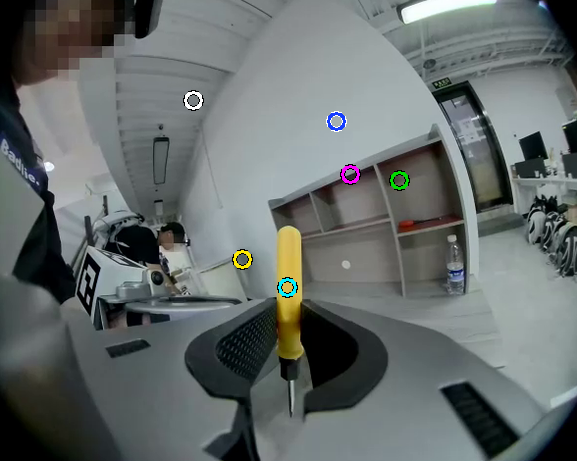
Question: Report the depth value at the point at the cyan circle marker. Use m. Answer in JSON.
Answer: {"answer_m": 0.103}

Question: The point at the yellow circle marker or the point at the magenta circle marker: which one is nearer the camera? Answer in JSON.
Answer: {"answer": "point at the magenta circle marker"}

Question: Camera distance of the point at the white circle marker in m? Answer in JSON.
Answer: {"answer_m": 1.215}

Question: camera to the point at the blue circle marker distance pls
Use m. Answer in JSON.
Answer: {"answer_m": 0.614}

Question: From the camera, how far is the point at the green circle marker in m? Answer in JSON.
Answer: {"answer_m": 0.512}

